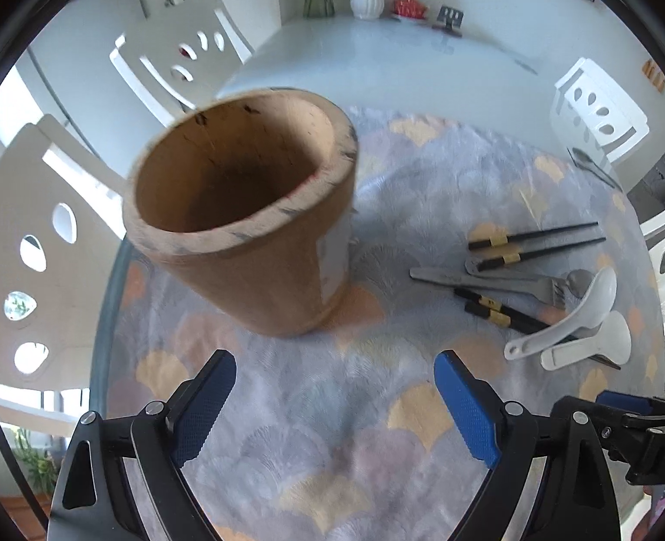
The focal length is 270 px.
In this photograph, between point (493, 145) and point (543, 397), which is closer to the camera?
point (543, 397)

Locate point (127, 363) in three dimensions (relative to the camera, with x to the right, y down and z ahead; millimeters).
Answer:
(-168, 74, 160)

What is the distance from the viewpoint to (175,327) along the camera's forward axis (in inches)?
6.84

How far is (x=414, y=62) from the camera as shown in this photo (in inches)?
13.78

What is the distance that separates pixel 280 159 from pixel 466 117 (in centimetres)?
28.8

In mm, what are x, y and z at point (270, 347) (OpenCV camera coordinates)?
(-41, 51, 171)

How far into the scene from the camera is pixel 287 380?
0.162 m

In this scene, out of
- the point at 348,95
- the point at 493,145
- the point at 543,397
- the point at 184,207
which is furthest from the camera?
the point at 348,95

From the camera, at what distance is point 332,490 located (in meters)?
0.132

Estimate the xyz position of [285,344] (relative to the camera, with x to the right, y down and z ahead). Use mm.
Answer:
(-31, 49, 172)

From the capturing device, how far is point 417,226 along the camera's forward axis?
0.678 feet

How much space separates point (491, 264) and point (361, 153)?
6.09 inches

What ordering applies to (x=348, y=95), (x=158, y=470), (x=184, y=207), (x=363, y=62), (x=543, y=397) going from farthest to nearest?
(x=363, y=62) → (x=348, y=95) → (x=543, y=397) → (x=184, y=207) → (x=158, y=470)

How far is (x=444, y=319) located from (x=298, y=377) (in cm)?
10.9

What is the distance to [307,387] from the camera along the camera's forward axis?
161mm

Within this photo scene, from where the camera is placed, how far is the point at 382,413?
15.3 centimetres

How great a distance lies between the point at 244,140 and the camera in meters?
0.124

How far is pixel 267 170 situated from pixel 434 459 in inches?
8.45

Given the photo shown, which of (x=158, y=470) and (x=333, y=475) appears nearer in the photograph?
(x=158, y=470)

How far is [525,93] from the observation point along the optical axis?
34.8 cm

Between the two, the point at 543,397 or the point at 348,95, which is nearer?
the point at 543,397

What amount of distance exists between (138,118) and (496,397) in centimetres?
72.1

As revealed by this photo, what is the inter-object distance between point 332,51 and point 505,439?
54.3 centimetres
